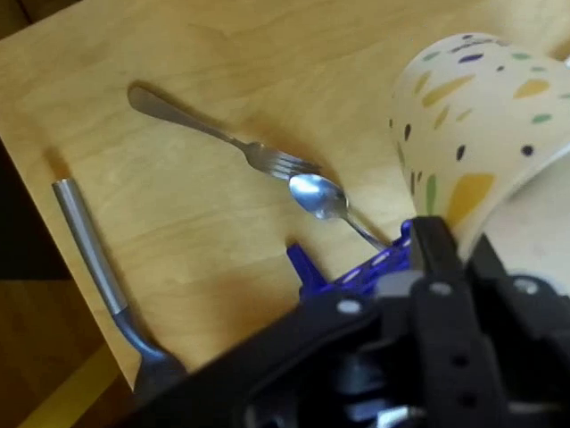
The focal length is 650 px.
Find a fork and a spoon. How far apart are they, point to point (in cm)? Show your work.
Fork: at (274, 162), depth: about 64.9 cm
Spoon: at (321, 197), depth: about 64.6 cm
Difference in the image plane: about 5.9 cm
Depth difference = 64.9 - 64.6 = 0.3 cm
Total distance = sqrt(difference in the image plane^2 + depth difference^2) = sqrt(5.9^2 + 0.3^2) = 5.9 cm
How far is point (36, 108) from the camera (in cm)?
69.9
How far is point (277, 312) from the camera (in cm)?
71.9
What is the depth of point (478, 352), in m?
0.099
